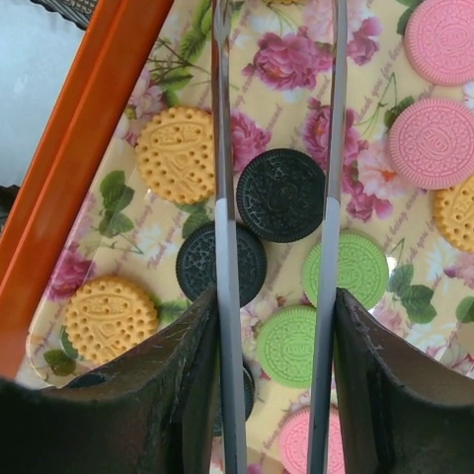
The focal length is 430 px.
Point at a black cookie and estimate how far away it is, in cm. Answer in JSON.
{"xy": [280, 187], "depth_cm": 20.8}
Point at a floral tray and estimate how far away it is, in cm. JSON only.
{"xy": [452, 291], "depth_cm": 22.7}
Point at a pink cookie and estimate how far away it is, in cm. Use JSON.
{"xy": [452, 39], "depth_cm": 20.6}
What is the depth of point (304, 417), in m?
0.229
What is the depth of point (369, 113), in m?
0.216
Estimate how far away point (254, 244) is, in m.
0.211
